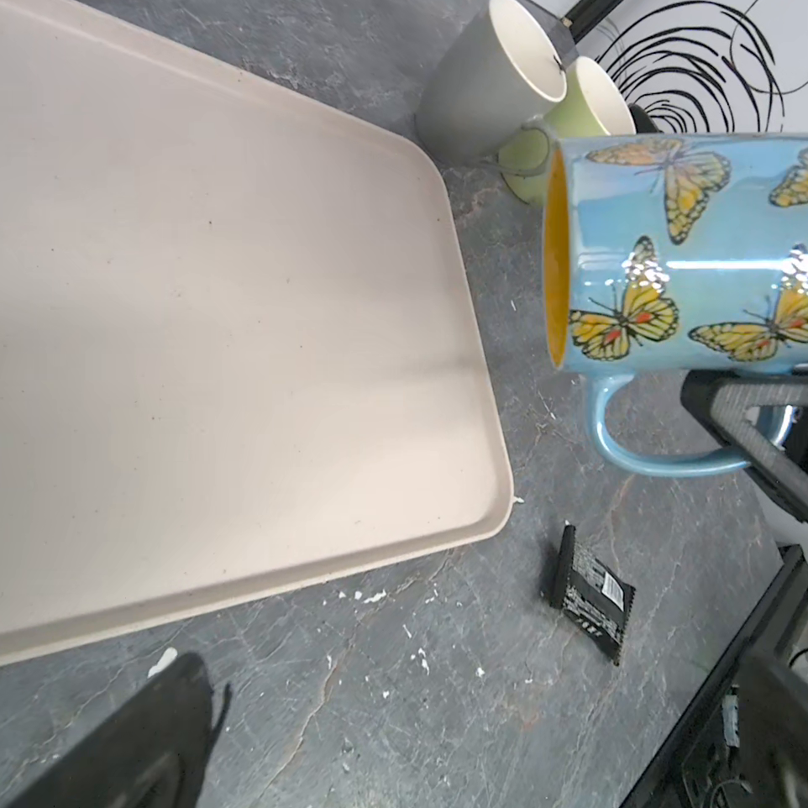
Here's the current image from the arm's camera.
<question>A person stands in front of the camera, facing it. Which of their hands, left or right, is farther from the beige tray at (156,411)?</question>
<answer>left</answer>
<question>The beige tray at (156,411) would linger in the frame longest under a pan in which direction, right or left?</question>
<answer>left</answer>
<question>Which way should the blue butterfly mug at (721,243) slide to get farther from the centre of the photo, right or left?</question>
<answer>right</answer>
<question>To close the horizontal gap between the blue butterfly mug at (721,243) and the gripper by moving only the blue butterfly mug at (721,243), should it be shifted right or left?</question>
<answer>left</answer>
